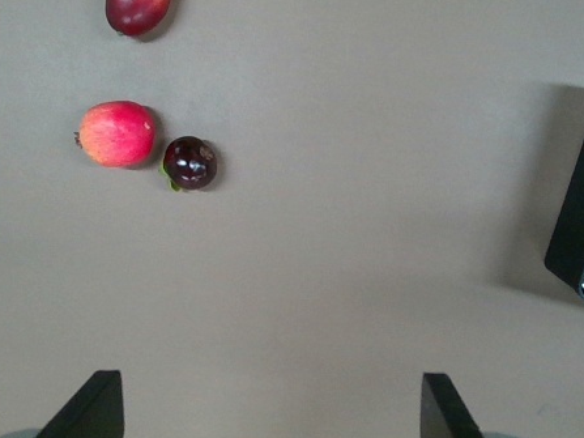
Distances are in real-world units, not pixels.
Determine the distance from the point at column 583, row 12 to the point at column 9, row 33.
66.9 centimetres
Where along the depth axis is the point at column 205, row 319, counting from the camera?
63.5 centimetres
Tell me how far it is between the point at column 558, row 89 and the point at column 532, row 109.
3.8 centimetres
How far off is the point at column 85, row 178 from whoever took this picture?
61.4 centimetres
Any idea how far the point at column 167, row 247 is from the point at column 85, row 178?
12.9 centimetres
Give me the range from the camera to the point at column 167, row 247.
62.3 centimetres
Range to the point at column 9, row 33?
59.2 centimetres
